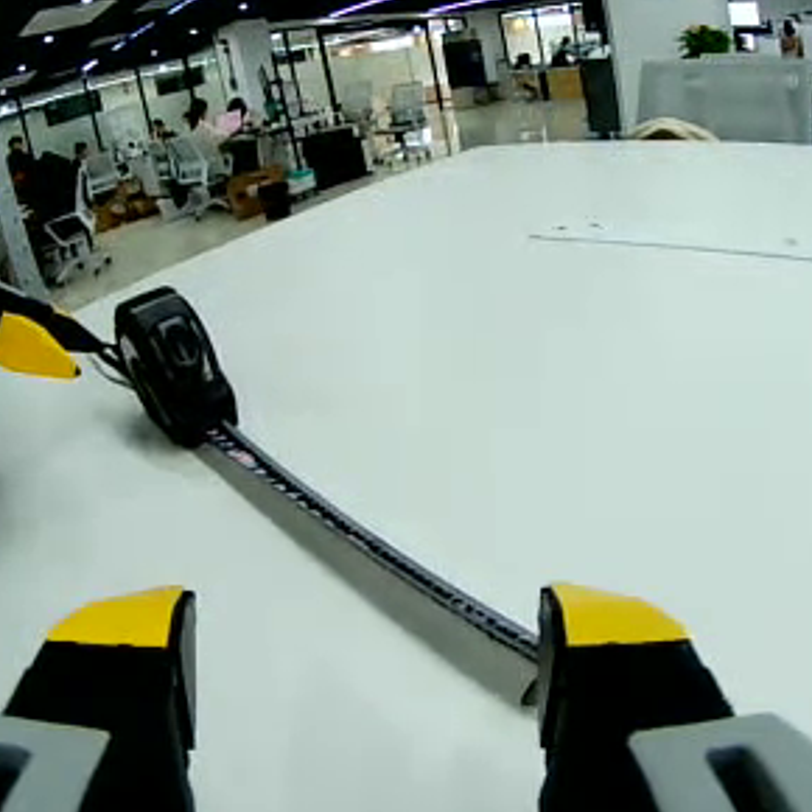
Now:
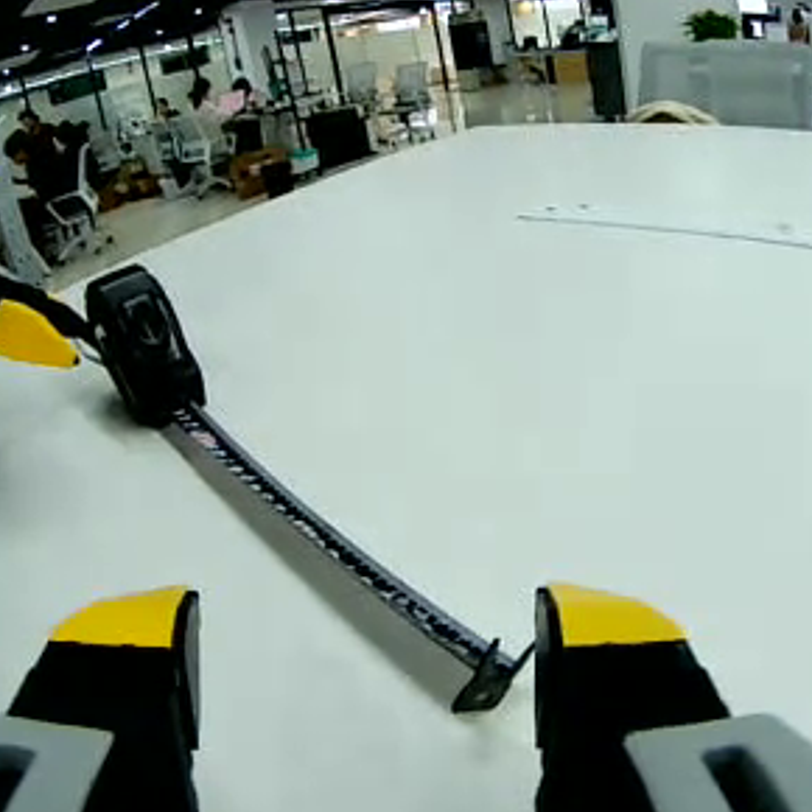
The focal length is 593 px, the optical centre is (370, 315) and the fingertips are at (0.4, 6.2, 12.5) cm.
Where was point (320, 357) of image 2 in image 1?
[350, 376]
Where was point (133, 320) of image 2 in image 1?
[166, 342]
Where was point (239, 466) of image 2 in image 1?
[282, 484]
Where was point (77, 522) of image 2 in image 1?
[109, 539]
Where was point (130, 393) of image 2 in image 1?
[163, 413]
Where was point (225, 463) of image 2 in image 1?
[267, 482]
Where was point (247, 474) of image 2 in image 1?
[291, 492]
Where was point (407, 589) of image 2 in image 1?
[469, 599]
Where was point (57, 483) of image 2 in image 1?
[86, 500]
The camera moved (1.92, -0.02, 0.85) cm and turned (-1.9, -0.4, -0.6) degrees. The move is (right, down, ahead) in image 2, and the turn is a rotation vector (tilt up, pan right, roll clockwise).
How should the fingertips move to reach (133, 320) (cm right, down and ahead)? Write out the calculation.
In image 1: (166, 342)
Lens distortion: too large to triangulate
Depth by eye ≈ 31.7 cm
Right of the camera ≈ -13.4 cm
Down from the camera ≈ 0.3 cm
From the fingertips = (right, down, depth) − fingertips = (-13.4, 0.3, 31.7) − (0.4, 6.2, 12.5) = (-13.8, -5.9, 19.2) cm
If I closed now, would that point be between the fingertips? no
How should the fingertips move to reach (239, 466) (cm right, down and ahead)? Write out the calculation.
In image 1: (282, 484)
Lens distortion: small
Corrected for the turn = (282, 484) rotated by (1.9, 0.4, 0.6) degrees = (285, 462)
Shift in x = 285 − 239 = 46 px
Pixels from centre = 285 − 370 = -85 px
Depth = (focal length × move right − pixels from centre × move ahead) / shift = (593 × 1.92 − (-85) × 0.85) / 46 = (1138.56 − (-72.25)) / 46 = 1210.81 / 46 = 26.3 cm
Right of the camera ≈ -6.0 cm
Down from the camera ≈ 7.0 cm
From the fingertips = (right, down, depth) − fingertips = (-6.0, 7.0, 26.3) − (0.4, 6.2, 12.5) = (-6.4, 0.8, 13.8) cm
If I closed now, would that point be between the fingertips? no
